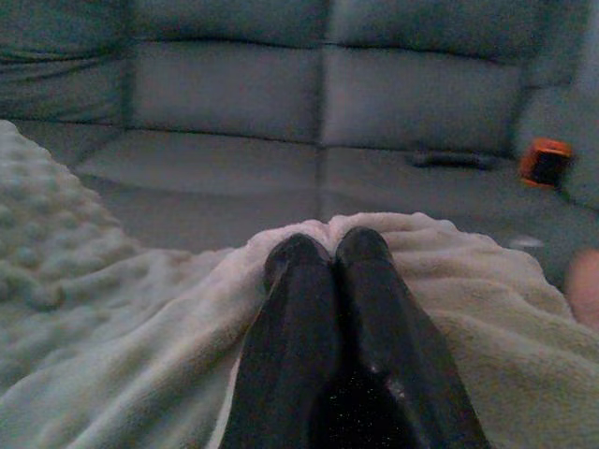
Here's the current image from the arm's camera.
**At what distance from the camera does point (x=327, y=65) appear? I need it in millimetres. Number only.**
961

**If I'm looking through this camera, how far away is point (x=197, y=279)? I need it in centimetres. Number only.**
12.7

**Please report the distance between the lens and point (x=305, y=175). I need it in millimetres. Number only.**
837

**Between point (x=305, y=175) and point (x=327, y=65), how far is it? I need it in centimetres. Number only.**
32.7

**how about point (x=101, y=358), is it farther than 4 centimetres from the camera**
yes

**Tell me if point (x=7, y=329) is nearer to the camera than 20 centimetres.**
yes

